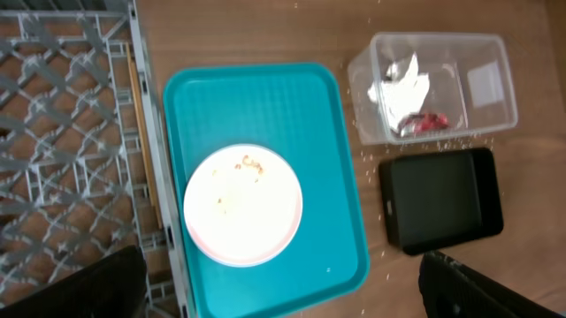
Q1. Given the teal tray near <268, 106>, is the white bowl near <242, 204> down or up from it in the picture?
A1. down

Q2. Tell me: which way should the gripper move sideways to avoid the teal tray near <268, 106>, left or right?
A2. right

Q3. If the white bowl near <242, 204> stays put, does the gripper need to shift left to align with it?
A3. yes

